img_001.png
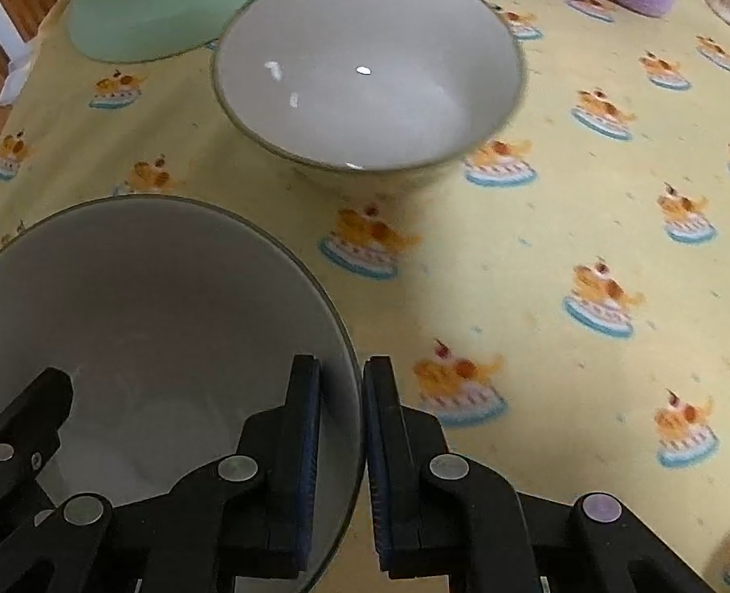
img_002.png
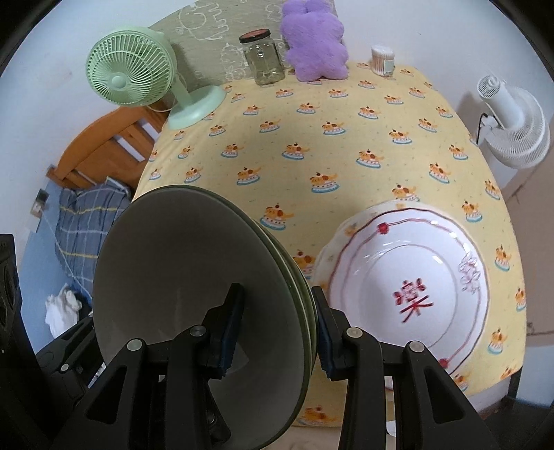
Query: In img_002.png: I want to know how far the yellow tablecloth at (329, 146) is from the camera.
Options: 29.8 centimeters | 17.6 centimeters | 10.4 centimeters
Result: 29.8 centimeters
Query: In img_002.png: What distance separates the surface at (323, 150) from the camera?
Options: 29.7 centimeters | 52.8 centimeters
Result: 29.7 centimeters
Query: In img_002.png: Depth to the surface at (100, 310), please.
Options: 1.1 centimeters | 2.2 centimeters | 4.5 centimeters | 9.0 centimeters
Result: 9.0 centimeters
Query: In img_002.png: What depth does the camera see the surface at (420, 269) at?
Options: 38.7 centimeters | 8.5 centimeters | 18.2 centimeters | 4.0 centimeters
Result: 18.2 centimeters
